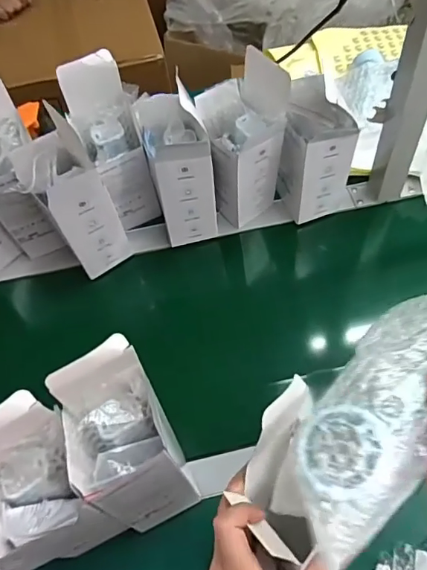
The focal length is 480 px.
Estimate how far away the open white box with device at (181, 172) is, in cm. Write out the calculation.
Edges: (161, 93), (203, 239)
True span ~ 20.4 cm
Span in the image = sqrt((203 - 161)**2 + (239 - 93)**2) = 152 px
Distance from the camera = focal length * true span / span in the image = 480 * 20.4 / 152 = 64.4 cm
